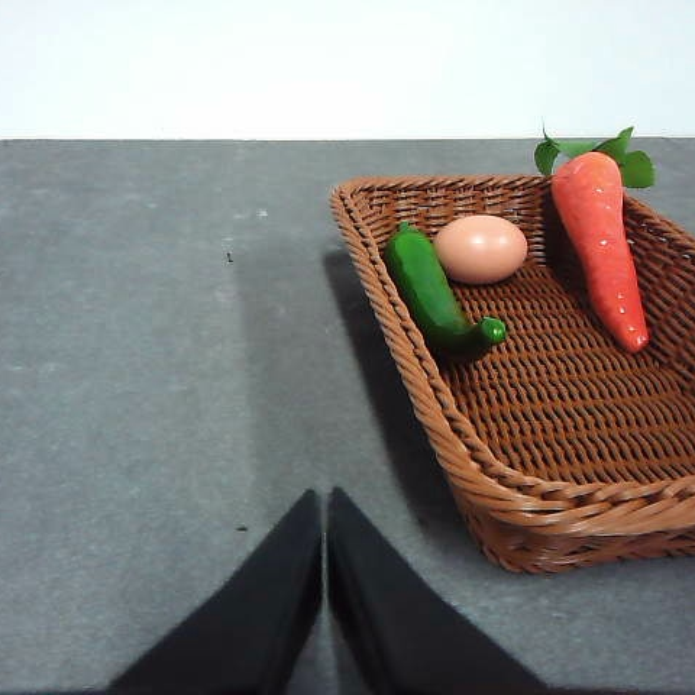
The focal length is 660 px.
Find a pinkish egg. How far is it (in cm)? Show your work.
Pixel: (479, 246)
Opposite edges: (436, 249), (526, 249)
Size in pixels = 526 − 436 = 90 px
True size ≈ 5.7 cm
Depth = focal length × true size ÷ size in pixels = 660 × 5.7 ÷ 90 = 41.8 cm
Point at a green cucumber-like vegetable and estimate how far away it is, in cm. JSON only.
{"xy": [411, 261], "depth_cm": 39.1}
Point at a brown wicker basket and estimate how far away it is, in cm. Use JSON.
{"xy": [585, 452], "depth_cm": 30.3}
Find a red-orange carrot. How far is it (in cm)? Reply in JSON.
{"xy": [585, 181], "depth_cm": 41.2}
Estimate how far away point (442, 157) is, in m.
0.703
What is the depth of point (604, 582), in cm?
25.8
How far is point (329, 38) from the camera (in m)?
0.685
